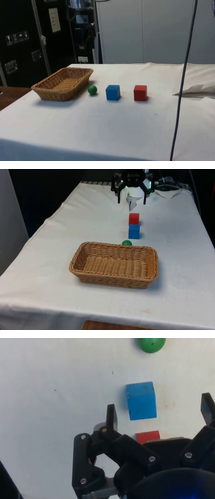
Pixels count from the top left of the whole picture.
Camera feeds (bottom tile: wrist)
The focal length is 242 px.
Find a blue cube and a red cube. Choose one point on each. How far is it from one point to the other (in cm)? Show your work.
Blue cube: at (140, 400), depth ~ 41.4 cm
Red cube: at (147, 437), depth ~ 50.9 cm
Gap across the image ~ 6.5 cm
Depth gap = 50.9 - 41.4 = 9.5 cm
Straight-line distance = sqrt(gap across the image**2 + depth gap**2) = sqrt(6.5**2 + 9.5**2) = 11.5 cm
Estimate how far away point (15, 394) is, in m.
0.458
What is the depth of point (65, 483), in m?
0.620
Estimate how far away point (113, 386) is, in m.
0.452
